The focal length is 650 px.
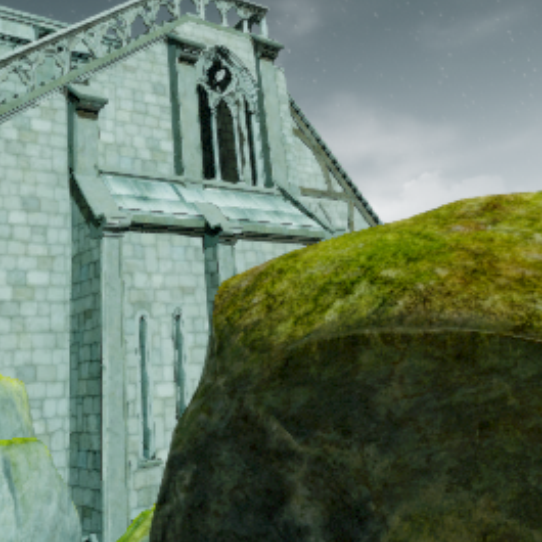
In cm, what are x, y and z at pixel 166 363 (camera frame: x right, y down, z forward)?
(-239, 189, 1525)

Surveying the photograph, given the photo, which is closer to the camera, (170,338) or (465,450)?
(465,450)

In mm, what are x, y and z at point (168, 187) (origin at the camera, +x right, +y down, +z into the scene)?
(-2665, -2217, 16642)

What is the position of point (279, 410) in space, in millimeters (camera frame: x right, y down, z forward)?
(22, 660, 3595)

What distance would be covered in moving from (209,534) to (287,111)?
22.3m

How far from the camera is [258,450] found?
3.62 meters

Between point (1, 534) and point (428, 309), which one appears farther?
point (1, 534)

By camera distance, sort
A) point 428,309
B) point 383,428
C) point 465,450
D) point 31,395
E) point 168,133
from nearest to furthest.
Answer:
1. point 465,450
2. point 383,428
3. point 428,309
4. point 31,395
5. point 168,133

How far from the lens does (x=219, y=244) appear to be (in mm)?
16041

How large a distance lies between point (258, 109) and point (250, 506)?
1733cm

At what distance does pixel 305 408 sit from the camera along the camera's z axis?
353cm

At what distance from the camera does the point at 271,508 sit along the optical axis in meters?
3.58

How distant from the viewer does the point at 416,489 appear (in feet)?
10.0

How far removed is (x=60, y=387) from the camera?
14.6m

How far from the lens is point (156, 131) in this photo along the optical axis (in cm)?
1727

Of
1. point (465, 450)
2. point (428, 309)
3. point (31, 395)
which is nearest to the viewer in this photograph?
point (465, 450)

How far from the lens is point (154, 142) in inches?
676

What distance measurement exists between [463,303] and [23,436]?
27.3 feet

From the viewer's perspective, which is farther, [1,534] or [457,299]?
[1,534]

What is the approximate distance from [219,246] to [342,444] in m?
12.9

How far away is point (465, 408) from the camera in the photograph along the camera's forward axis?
3.14 metres

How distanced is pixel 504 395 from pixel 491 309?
1.62 ft

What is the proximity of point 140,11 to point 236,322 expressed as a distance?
15.5 metres
